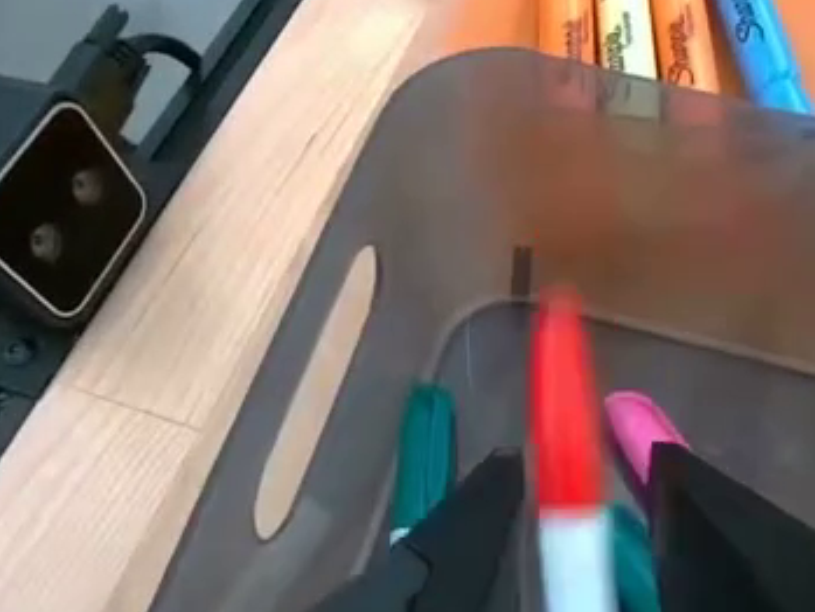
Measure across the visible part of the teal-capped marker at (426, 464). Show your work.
Real size ≈ 1.3 cm
Edge pixels: (397, 461), (454, 468)
Apparent size = √((454 − 397)² + (468 − 461)²) = 57 px
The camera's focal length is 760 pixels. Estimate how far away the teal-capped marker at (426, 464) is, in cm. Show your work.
Depth = focal length × real size / apparent size = 760 × 1.3 / 57 = 17.3 cm
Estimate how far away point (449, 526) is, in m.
0.078
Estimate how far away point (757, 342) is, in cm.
19.7
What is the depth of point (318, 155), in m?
0.230
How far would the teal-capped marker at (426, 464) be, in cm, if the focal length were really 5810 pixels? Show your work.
Depth = focal length × real size / apparent size = 5810 × 1.3 / 57 = 132.5 cm
